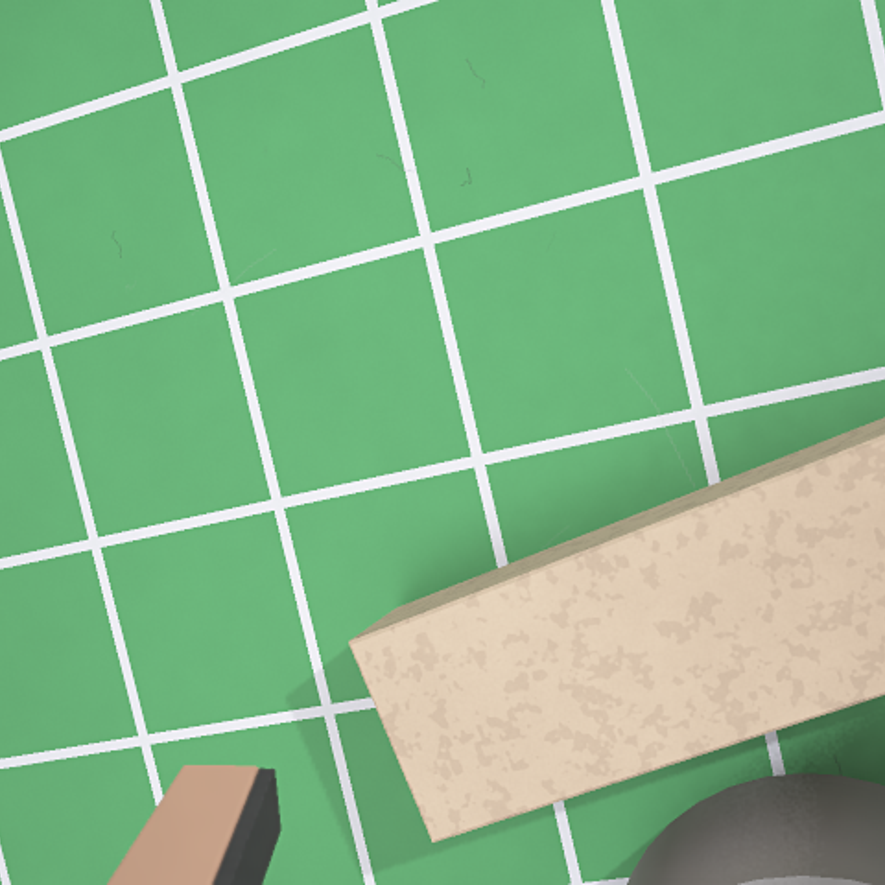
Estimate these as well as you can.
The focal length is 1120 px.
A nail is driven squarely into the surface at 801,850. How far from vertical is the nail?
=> 90°
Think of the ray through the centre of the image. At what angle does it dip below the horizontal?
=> 71°
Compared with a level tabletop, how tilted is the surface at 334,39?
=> 0°
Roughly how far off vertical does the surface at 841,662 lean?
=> 90°
